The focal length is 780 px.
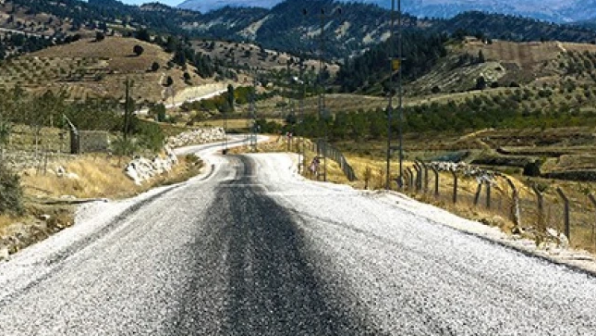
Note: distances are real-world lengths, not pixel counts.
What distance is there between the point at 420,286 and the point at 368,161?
61.5 m

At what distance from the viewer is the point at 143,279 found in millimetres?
12579

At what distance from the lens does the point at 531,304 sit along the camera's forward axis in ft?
34.0

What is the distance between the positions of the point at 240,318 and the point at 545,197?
1727 inches

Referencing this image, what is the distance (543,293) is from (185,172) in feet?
179

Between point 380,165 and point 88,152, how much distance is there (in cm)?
2477

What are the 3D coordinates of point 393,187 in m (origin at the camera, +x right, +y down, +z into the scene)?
(5.06, 1.03, 41.59)

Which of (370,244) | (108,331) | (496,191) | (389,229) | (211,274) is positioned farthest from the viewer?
(496,191)

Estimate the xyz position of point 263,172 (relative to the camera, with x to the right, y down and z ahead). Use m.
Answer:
(-2.61, 0.34, 60.03)

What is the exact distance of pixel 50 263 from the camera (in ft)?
47.5

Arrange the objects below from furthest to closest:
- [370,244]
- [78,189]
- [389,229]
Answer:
[78,189], [389,229], [370,244]

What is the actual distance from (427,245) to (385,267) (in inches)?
131

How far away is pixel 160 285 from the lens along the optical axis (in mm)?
11949

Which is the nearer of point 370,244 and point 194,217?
point 370,244

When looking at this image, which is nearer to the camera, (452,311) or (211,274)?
(452,311)

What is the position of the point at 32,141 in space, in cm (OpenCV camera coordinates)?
(-2210, -225, 6558)

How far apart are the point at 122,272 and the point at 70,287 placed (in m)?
1.39

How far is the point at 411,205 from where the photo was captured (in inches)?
1105

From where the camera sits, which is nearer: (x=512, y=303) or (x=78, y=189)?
(x=512, y=303)

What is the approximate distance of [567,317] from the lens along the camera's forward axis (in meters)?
9.66

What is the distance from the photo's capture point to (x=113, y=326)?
9342mm

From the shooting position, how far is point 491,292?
11.2m

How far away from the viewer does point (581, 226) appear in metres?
30.6
